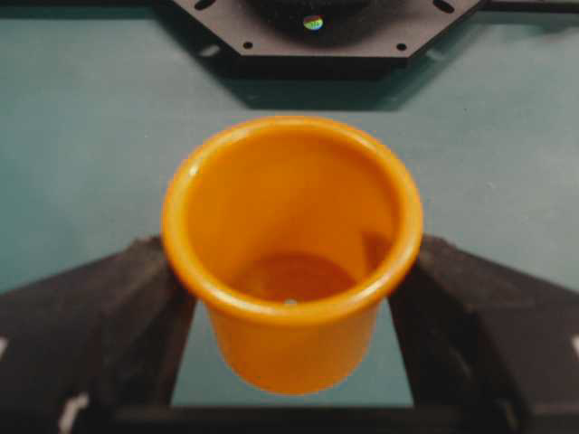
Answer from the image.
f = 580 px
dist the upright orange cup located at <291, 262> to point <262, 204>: 2 cm.
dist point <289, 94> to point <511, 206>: 12 cm.
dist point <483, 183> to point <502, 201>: 1 cm.
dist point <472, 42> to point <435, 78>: 4 cm.
